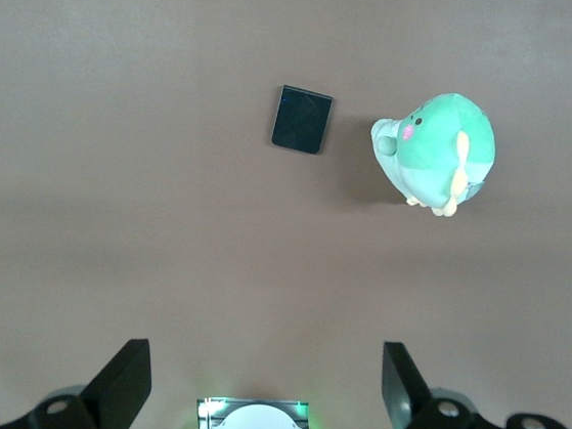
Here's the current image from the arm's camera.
Q: A tool is carried from the green plush toy straight over to the black phone. Does it head left or right in the picture?
A: left
Q: Which side of the green plush toy is the inner side, facing the black phone, in the image, left or right?
A: left
